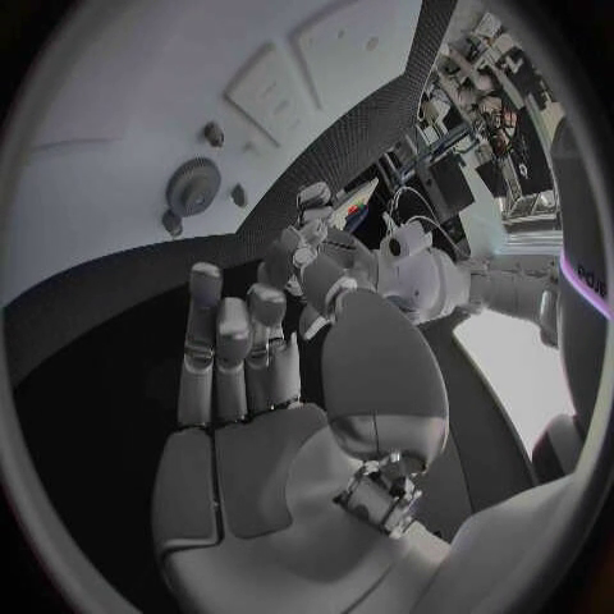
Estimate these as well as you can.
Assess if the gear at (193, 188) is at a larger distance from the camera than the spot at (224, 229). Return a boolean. false
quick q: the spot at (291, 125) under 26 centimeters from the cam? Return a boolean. true
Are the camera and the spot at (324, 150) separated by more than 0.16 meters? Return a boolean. true
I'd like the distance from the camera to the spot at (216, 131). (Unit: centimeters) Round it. 10 centimeters
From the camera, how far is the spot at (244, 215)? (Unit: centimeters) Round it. 29 centimeters
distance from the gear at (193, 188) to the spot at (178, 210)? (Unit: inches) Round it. 1 inch
